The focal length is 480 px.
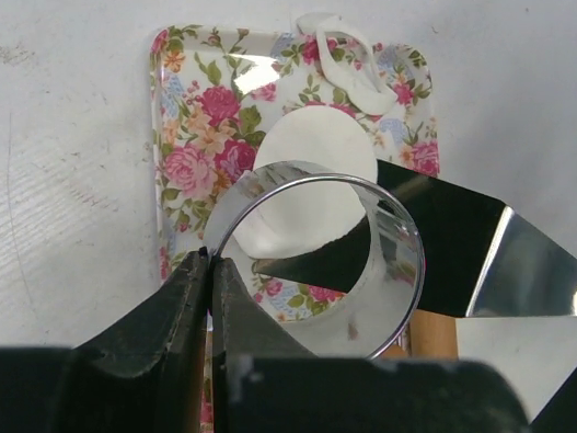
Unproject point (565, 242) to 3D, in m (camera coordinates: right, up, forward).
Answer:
(0.242, -0.023, 0.450)

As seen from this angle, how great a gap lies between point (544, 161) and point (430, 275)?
0.798 feet

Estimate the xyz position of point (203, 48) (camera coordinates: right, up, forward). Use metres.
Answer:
(-0.056, 0.109, 0.303)

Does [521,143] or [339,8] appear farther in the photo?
[521,143]

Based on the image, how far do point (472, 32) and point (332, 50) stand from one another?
149 millimetres

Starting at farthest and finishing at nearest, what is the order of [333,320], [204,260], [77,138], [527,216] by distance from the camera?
[527,216]
[77,138]
[333,320]
[204,260]

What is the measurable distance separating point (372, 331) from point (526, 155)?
331 millimetres

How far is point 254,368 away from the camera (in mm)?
33

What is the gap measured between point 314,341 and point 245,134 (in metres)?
0.176

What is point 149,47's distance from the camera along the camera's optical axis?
29.0 centimetres

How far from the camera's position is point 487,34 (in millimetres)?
425

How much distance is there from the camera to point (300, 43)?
0.326 metres

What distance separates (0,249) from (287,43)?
0.733 feet

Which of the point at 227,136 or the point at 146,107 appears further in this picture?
the point at 227,136

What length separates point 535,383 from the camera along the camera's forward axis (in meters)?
0.425

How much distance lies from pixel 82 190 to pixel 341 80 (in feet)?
0.644

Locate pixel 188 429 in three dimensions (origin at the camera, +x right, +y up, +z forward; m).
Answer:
(-0.020, -0.042, 0.091)

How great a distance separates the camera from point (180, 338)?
0.270ft

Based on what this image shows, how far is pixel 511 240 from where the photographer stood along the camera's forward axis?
0.275 meters

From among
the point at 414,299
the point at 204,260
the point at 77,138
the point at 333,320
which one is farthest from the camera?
the point at 77,138

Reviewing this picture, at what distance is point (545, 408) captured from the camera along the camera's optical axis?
0.428m

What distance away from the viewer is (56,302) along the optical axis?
257 mm

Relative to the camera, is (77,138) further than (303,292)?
No
